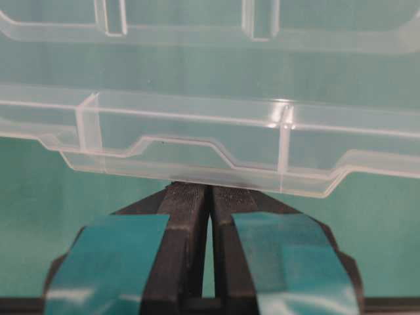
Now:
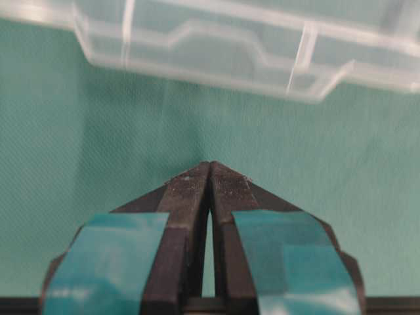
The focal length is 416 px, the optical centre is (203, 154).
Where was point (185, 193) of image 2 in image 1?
on the gripper
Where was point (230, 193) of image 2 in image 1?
on the gripper
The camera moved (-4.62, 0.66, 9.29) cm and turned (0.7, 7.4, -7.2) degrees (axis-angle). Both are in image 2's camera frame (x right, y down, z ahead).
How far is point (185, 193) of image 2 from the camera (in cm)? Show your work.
Match in image 1: it moves with the camera, so can't triangulate
Depth by eye ≈ 11.1 cm
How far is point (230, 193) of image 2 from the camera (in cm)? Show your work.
Match in image 1: it moves with the camera, so can't triangulate
Depth by eye ≈ 11.1 cm
